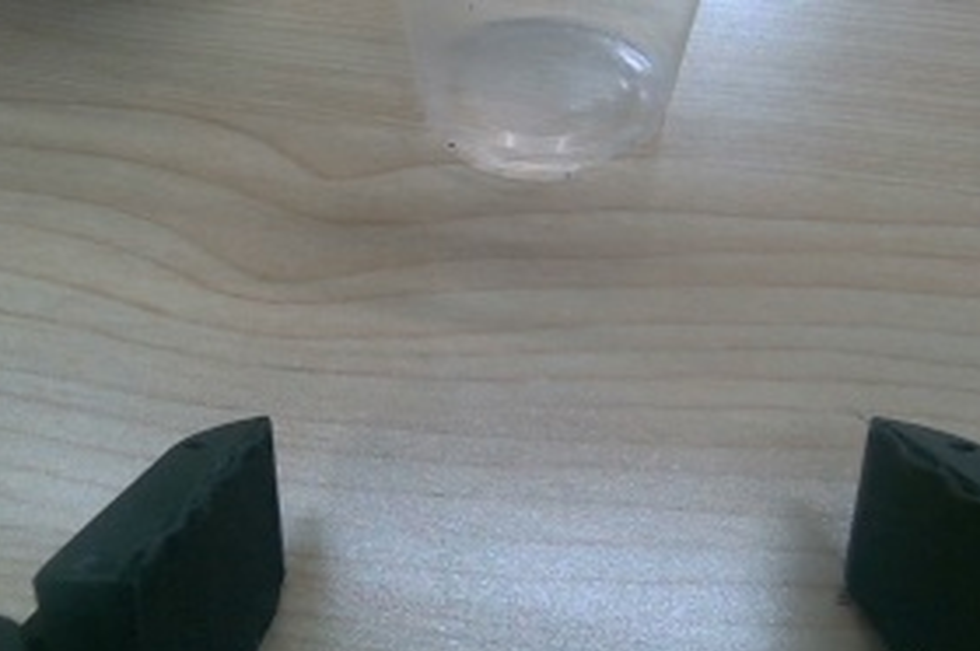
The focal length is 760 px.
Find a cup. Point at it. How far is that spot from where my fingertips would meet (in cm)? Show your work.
Where the fingertips would meet: at (559, 463), depth: about 11.2 cm
Cup: at (544, 75), depth: about 15.2 cm
Ahead = object depth - fingertip depth = 15.2 - 11.2 = 4.0 cm
Right of the fingertips: about 0.0 cm
Down from the fingertips: about -7.6 cm
Straight-line distance = sqrt(ahead^2 + right^2 + down^2) = sqrt(4.0^2 + 0.0^2 + (-7.6)^2) = 8.6 cm
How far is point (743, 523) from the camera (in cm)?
10.8
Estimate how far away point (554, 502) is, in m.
0.11
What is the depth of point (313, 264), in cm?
13.1
